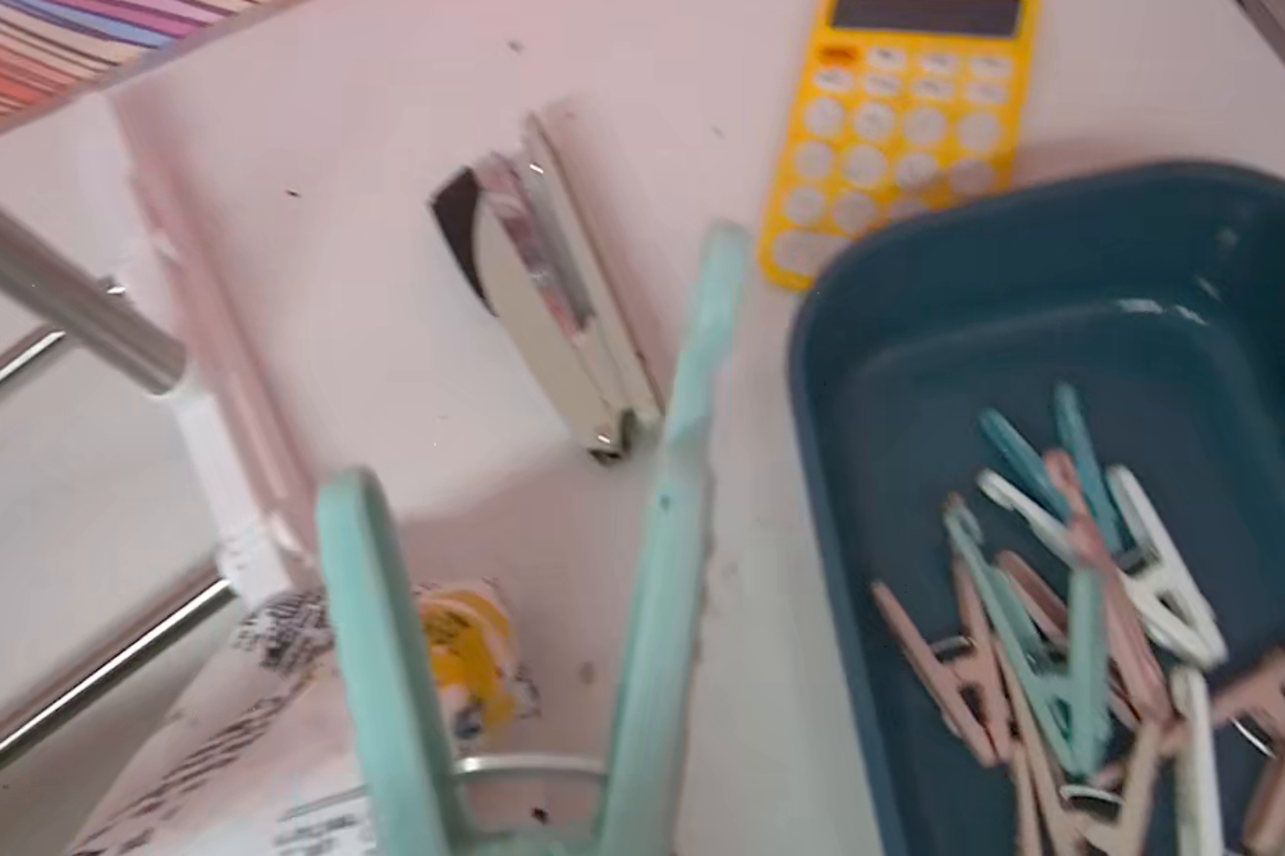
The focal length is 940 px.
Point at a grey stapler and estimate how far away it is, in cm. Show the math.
Pixel: (560, 291)
Endpoints: (484, 157), (636, 437)
Size in the image = sqrt((636 - 484)**2 + (437 - 157)**2) = 319 px
Physical size ~ 14.4 cm
Distance from the camera = focal length * physical size / size in the image = 940 * 14.4 / 319 = 42.4 cm
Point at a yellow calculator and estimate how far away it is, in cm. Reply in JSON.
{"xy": [908, 120], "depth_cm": 38.8}
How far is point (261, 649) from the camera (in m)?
0.334
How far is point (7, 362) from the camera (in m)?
0.484
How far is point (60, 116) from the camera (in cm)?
57.7
